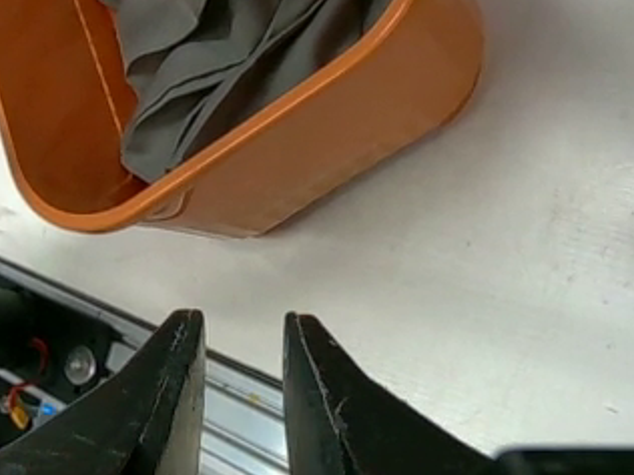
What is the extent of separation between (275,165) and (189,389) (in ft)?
1.001

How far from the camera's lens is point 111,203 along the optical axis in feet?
1.579

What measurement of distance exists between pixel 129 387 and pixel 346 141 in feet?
1.100

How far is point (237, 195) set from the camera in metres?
0.430

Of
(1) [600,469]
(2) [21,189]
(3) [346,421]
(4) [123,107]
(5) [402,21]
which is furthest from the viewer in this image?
(4) [123,107]

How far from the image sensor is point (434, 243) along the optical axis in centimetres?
49.9

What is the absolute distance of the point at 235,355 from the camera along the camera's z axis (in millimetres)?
551

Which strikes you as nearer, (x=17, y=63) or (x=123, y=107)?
(x=17, y=63)

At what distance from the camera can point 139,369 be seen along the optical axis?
0.361 feet

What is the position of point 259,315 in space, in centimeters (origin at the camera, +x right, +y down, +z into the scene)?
(-4.0, 5.4, 54.8)

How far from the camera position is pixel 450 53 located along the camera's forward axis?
419 millimetres

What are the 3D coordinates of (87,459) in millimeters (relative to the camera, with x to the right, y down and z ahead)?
(-23, 22, 78)

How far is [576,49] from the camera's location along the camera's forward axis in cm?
47.8

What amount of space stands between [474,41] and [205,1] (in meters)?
0.162

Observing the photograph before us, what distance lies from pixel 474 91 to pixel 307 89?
18.1 cm

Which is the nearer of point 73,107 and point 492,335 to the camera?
point 492,335

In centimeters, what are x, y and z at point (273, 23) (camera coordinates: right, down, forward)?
(-2.7, -13.1, 47.9)

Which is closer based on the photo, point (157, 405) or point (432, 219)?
point (157, 405)

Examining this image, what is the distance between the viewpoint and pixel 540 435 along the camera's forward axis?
455 mm

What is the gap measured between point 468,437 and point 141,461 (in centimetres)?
42.0

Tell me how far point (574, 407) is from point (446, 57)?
0.671 ft

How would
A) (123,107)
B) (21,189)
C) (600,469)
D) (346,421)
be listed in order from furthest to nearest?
1. (123,107)
2. (21,189)
3. (346,421)
4. (600,469)

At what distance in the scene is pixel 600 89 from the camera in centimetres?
46.9
